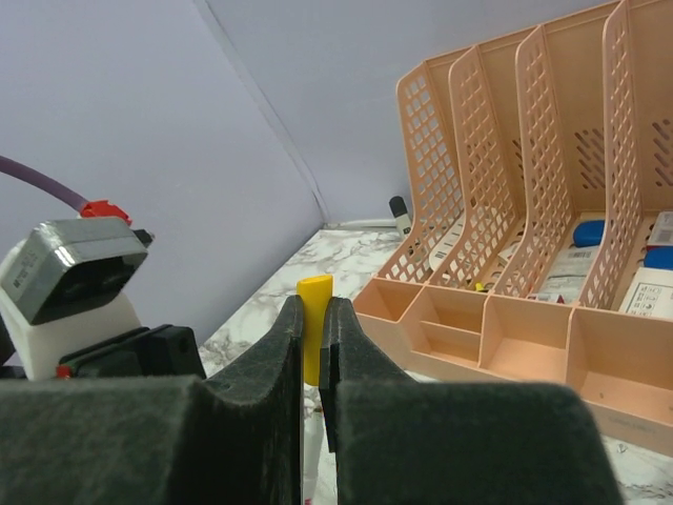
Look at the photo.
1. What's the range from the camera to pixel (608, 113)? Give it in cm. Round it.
39
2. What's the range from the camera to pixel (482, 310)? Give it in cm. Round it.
44
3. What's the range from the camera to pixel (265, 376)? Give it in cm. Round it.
8
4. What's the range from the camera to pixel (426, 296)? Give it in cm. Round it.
48
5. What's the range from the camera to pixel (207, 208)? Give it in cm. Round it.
79
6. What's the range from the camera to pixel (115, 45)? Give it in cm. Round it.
67
